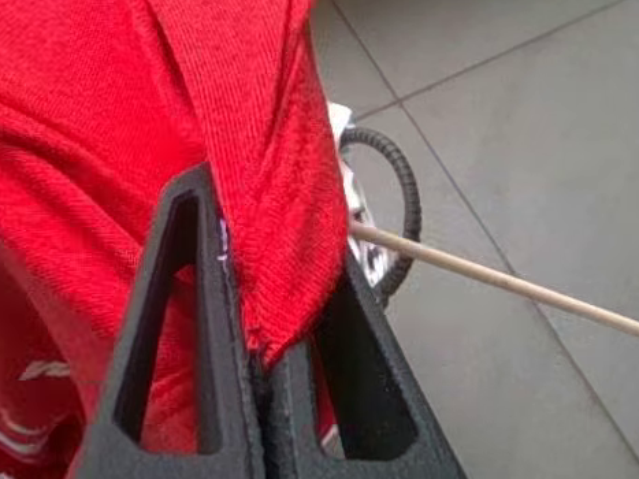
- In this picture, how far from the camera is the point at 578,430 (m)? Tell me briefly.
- Somewhere near 1.11 metres.
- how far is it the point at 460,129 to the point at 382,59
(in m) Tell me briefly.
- Roughly 0.14 metres in a straight line.
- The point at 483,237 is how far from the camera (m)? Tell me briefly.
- 1.17 metres from the camera.
